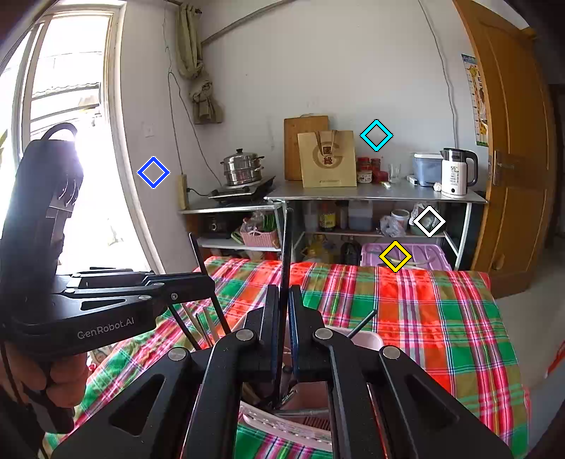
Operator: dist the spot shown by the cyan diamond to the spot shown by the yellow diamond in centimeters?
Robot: 77.0 cm.
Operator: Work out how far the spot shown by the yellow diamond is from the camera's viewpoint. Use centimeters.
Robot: 114.6 cm.
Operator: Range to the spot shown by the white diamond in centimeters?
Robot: 115.1 cm.
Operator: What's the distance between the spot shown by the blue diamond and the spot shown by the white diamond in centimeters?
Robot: 176.3 cm.
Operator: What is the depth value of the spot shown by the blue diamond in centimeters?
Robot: 113.9 cm.
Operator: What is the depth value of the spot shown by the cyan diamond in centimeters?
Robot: 119.1 cm.
